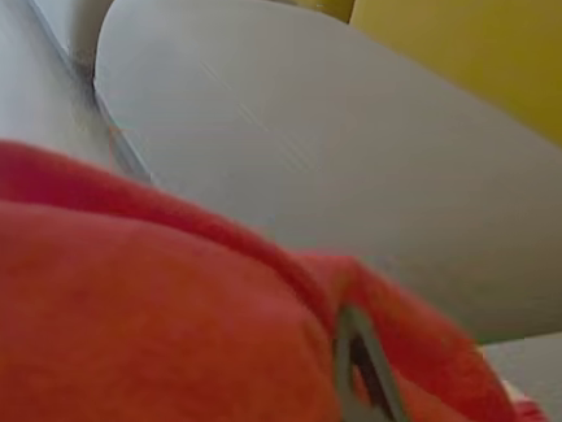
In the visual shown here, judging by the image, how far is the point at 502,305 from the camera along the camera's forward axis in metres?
0.588

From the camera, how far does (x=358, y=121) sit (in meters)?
0.826

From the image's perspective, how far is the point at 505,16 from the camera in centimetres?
116.7

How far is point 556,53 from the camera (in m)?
1.080

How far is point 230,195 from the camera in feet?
2.656

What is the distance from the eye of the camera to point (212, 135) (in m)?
0.867

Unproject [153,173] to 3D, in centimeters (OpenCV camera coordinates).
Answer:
(-20.6, -6.0, 106.1)

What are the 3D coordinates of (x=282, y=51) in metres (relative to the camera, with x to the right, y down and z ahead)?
(0.004, -0.255, 1.034)

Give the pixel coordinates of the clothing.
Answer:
[4,342]

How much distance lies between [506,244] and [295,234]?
0.214 metres

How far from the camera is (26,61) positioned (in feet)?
5.659

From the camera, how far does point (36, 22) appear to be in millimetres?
2032

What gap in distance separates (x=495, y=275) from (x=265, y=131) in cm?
32.7
